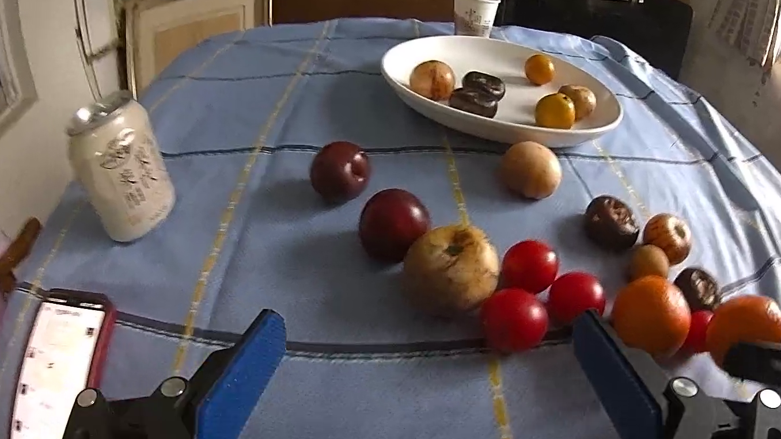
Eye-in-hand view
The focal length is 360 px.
the white plate distance from viewpoint: 42.6 centimeters
width across the tan round fruit near (531, 170): 4.5 centimeters
the tan round fruit near (531, 170) z distance from camera: 23.4 centimeters
